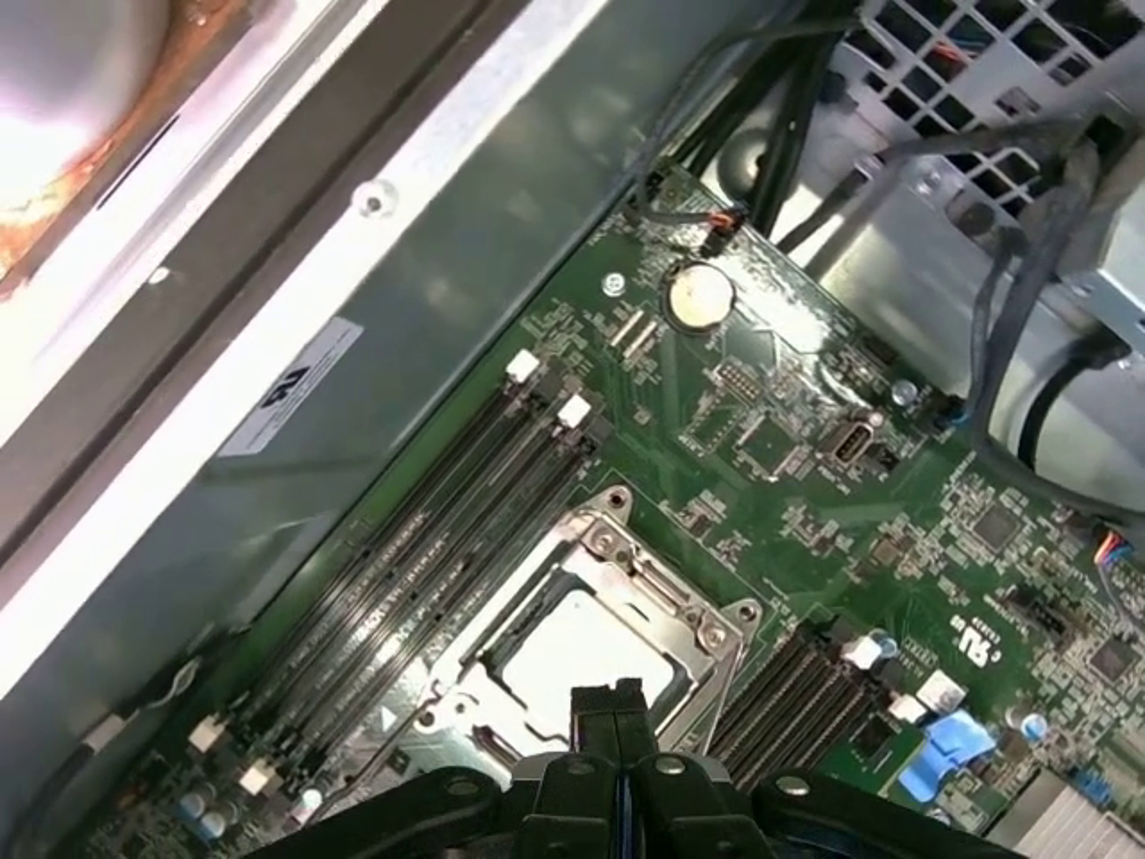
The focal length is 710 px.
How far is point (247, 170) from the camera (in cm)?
7.9
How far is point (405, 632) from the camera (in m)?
0.23
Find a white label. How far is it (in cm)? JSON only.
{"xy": [272, 419], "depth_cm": 12.2}
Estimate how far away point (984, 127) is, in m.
0.21
